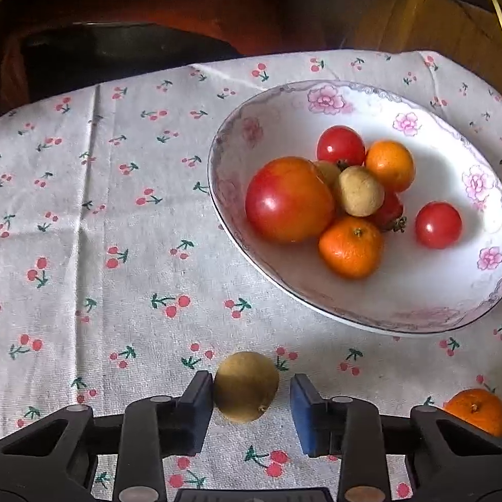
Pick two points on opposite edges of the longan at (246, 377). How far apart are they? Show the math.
Actual span ~ 2.9 cm
Edge pixels: (245, 423), (248, 351)
Span in the image = sqrt((248 - 245)**2 + (423 - 351)**2) = 72 px
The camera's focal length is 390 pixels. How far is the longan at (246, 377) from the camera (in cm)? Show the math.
Depth = focal length * actual span / span in the image = 390 * 2.9 / 72 = 15.7 cm
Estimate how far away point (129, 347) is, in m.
0.17
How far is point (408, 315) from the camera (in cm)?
17.2
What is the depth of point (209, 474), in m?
0.15
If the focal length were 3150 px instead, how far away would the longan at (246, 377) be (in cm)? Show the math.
Depth = focal length * actual span / span in the image = 3150 * 2.9 / 72 = 126.9 cm
